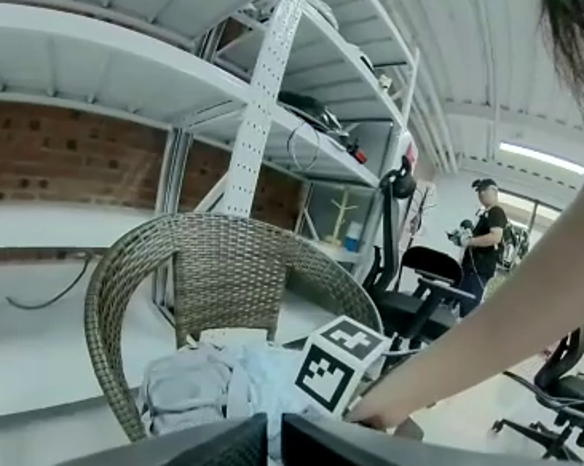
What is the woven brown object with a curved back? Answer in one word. Chair
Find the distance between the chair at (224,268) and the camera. 20.4 inches
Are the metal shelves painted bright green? No, they are white or light grey.
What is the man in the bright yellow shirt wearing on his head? His shirt is black, not yellow; he's wearing a dark cap.
